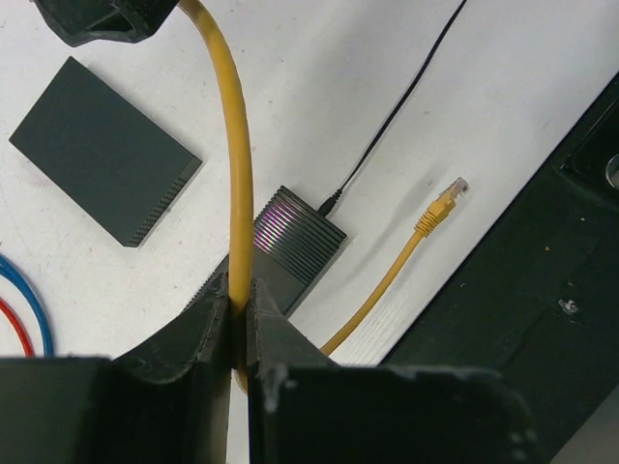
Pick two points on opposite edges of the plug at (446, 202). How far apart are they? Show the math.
Physical size ≈ 5.5 cm
Opposite edges: (418, 231), (467, 182)
Size in pixels = √((467 - 418)² + (231 - 182)²) = 69 px
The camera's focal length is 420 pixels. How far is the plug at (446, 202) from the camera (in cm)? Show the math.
Depth = focal length × physical size / size in pixels = 420 × 5.5 / 69 = 33.5 cm
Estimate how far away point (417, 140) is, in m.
0.340
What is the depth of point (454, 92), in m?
0.336
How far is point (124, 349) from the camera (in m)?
0.381
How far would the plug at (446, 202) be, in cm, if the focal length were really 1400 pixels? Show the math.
Depth = focal length × physical size / size in pixels = 1400 × 5.5 / 69 = 111.6 cm
